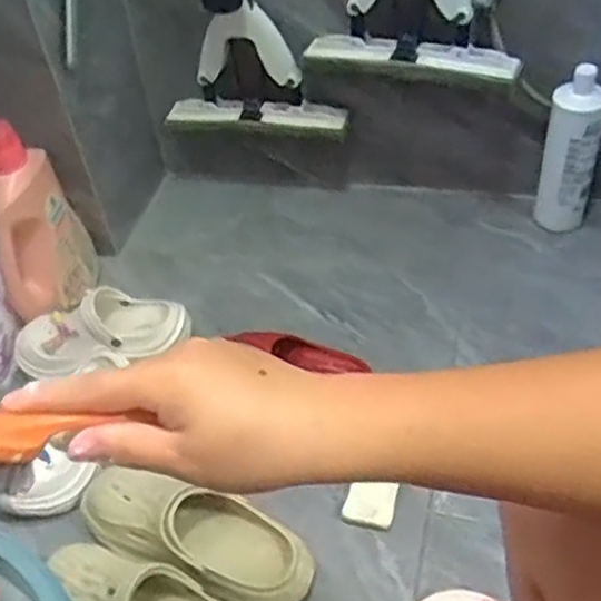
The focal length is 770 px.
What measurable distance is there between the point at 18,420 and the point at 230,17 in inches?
39.33

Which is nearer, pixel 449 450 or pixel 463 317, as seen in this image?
pixel 449 450

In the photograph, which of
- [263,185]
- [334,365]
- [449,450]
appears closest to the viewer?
[449,450]

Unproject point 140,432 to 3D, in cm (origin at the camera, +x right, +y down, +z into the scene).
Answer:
(-7.2, 6.0, 34.3)

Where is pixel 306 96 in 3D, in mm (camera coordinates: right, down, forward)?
(9, -354, 1340)

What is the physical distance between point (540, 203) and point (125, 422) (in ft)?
3.643

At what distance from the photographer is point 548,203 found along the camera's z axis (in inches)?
50.57

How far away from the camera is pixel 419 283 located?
1.237 m

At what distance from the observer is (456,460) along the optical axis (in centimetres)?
35.1

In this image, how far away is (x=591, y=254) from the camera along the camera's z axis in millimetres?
1271

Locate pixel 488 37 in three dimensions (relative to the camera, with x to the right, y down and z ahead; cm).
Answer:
(27.0, -38.2, 114.2)

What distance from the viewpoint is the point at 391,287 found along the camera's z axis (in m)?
1.235

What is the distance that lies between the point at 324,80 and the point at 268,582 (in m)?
0.811

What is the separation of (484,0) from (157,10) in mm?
541

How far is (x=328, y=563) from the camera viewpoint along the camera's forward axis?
2.940 feet

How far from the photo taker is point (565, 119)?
1.137 m

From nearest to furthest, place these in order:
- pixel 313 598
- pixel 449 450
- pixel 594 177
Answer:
pixel 449 450 → pixel 313 598 → pixel 594 177

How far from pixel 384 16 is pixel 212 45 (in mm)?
291

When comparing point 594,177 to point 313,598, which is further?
point 594,177

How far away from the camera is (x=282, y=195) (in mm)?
1428

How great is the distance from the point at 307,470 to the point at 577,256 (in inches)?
40.44

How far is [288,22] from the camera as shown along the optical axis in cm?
126.3
